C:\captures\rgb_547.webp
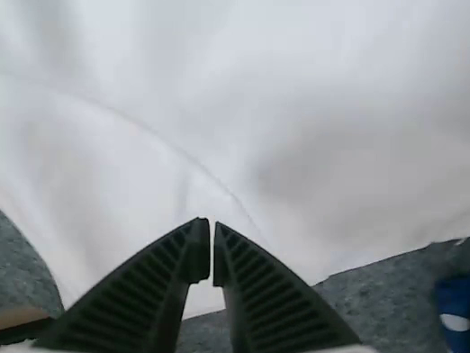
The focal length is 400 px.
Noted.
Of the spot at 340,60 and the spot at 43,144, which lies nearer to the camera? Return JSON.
{"answer": "spot at 340,60"}

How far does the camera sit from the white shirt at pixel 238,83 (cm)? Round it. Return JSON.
{"answer_cm": 13}

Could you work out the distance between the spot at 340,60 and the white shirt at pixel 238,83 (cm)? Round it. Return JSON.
{"answer_cm": 3}

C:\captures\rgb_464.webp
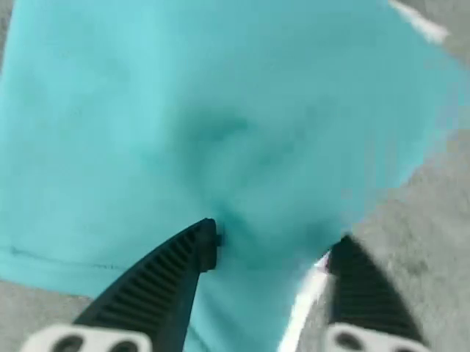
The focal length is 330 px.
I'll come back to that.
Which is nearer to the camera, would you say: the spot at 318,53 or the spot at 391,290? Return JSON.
{"answer": "spot at 391,290"}

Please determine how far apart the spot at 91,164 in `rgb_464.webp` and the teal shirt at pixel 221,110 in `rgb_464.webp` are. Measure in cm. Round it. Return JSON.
{"answer_cm": 7}

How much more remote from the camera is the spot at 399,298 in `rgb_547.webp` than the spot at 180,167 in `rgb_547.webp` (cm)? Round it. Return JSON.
{"answer_cm": 3}

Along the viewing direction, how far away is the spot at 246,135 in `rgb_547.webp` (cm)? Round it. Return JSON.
{"answer_cm": 14}

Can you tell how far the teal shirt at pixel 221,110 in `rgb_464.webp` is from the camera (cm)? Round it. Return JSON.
{"answer_cm": 16}

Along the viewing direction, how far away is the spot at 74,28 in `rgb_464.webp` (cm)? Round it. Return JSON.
{"answer_cm": 16}

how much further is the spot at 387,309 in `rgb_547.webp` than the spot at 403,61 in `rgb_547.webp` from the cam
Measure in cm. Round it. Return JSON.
{"answer_cm": 6}

